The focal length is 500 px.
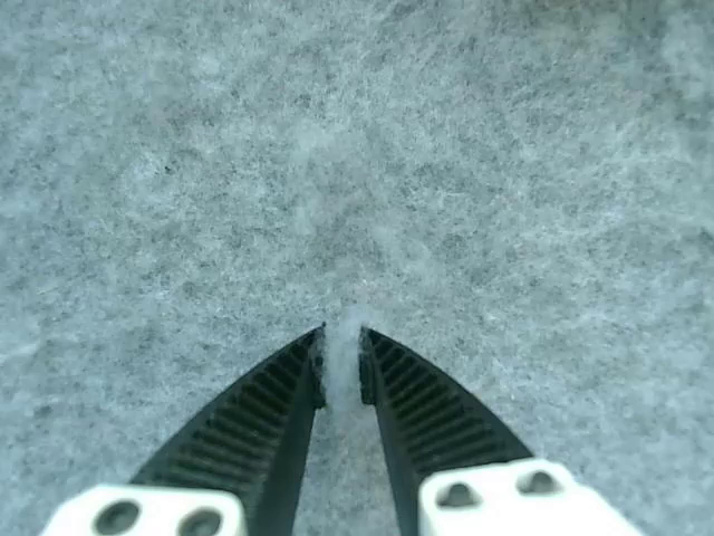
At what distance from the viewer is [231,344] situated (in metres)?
0.139

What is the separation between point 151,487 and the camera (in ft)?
0.250

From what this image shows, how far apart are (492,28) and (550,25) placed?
0.015 metres

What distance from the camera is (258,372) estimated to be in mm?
107

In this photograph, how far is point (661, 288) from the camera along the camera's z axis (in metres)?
0.130

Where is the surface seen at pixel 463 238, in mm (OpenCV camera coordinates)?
(29, -8, 135)

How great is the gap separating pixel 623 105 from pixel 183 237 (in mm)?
124

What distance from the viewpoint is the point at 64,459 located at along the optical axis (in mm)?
142

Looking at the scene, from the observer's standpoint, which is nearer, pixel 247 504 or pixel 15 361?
pixel 247 504

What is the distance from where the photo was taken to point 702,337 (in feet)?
0.421

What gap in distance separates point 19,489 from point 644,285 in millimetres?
179

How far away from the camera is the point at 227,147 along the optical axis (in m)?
0.142

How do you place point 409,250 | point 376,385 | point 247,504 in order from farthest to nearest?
1. point 409,250
2. point 376,385
3. point 247,504

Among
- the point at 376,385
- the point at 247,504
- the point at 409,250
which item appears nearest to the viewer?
the point at 247,504

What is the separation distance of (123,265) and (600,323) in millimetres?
130

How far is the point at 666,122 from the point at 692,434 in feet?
0.264

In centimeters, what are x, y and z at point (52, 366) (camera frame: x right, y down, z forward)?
(-8.6, 2.8, 14.3)

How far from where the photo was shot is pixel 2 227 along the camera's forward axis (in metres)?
0.147

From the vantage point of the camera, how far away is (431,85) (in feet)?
0.454

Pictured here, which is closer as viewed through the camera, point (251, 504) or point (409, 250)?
point (251, 504)

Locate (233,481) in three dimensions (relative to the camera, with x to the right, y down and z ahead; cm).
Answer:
(-1.9, 3.3, 7.8)

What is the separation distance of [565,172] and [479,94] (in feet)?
0.102
